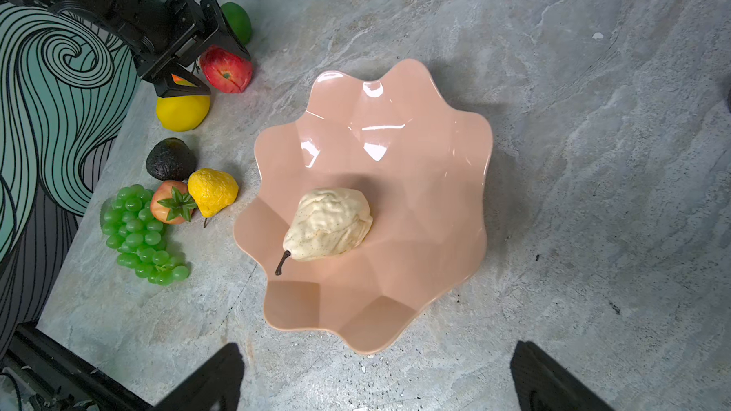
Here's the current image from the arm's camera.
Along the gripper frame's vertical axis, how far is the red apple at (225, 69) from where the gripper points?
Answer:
up by 0.067 m
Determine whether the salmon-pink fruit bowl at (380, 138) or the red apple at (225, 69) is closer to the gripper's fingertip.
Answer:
salmon-pink fruit bowl
